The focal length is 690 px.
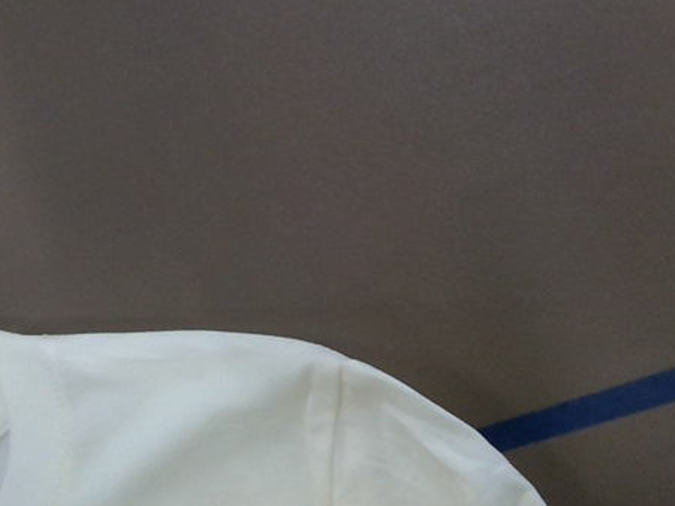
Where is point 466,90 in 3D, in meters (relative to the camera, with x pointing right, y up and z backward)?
(0.043, 0.054, -0.227)

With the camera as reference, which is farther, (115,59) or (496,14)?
(115,59)

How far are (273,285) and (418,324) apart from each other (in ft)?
0.172

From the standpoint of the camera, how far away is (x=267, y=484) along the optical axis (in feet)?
0.805

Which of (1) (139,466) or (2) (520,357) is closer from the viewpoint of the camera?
(2) (520,357)

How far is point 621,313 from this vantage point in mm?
223

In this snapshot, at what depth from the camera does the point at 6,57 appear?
259mm

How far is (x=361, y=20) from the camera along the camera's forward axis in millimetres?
232

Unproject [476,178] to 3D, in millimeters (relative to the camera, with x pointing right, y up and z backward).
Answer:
(46, 25, -229)

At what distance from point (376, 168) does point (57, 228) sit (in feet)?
0.402

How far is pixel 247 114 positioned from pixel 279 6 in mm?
39

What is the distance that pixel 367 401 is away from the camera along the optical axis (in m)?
0.233

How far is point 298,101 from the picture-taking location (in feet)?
0.782

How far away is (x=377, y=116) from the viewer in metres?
0.233

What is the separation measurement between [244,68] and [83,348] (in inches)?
4.66

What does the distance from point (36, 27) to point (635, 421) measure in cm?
25.2

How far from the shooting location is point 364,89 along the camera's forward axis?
0.767 ft

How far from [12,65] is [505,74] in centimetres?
18.2

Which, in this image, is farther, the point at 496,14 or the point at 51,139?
the point at 51,139

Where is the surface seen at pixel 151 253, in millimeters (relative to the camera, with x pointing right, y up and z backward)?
(-68, 0, -252)

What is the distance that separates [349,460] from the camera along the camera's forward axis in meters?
0.236
